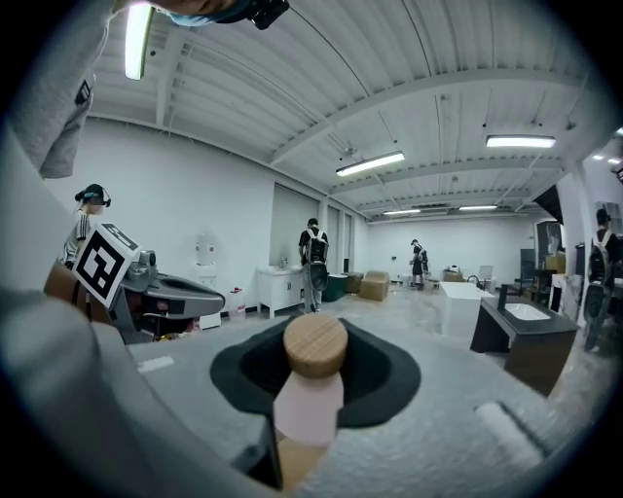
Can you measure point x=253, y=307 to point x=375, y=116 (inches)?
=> approximately 146.6 inches
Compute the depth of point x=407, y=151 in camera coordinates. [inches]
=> approximately 86.1 inches
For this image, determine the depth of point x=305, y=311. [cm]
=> approximately 260.9 centimeters
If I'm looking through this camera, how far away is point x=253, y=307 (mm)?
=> approximately 2497 millimeters
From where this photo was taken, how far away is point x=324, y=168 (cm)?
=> approximately 313.1 centimeters
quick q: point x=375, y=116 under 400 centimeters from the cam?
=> yes
